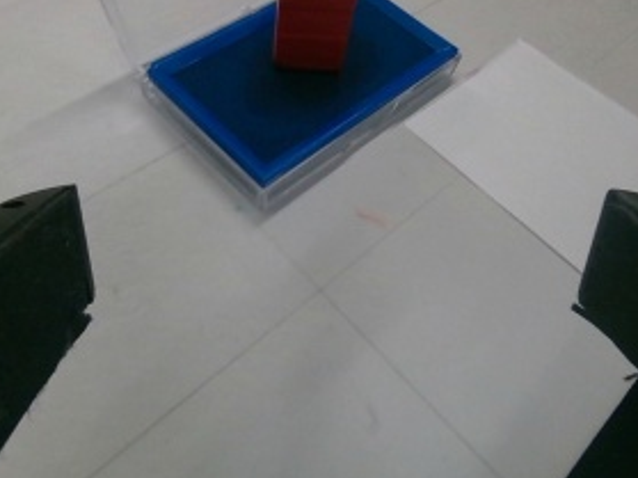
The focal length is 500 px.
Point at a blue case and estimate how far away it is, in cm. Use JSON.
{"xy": [275, 101], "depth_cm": 22.3}
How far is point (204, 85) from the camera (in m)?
0.224
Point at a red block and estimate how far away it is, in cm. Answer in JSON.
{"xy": [314, 17], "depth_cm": 21.2}
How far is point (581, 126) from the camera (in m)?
0.254
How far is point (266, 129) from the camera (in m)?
0.214
